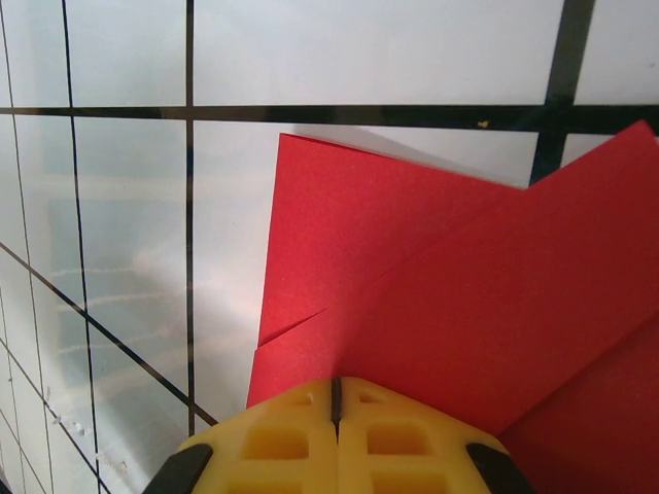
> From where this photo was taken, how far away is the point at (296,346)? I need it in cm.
9.8
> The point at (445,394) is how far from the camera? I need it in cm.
7.4
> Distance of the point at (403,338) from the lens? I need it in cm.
7.8
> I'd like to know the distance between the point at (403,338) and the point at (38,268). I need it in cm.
26.5
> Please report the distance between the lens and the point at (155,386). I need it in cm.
16.4
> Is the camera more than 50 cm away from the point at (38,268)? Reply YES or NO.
NO.
